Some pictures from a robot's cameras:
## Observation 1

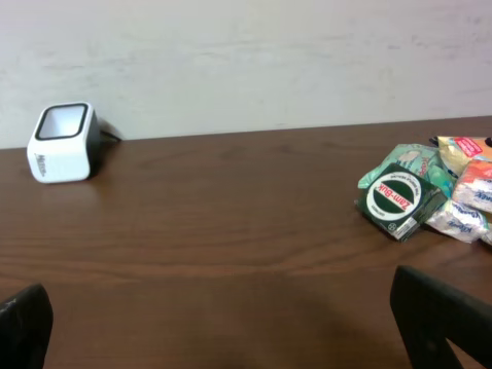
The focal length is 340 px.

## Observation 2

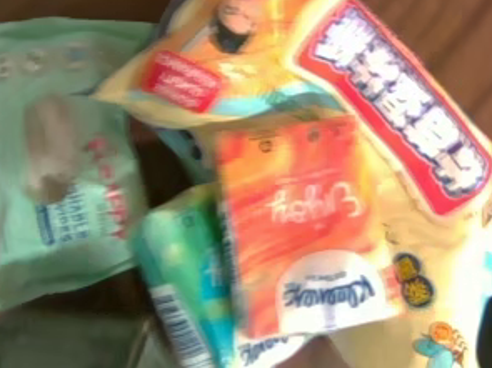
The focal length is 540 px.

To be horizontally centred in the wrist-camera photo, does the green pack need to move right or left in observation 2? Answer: Right
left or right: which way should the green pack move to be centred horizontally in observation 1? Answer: Left
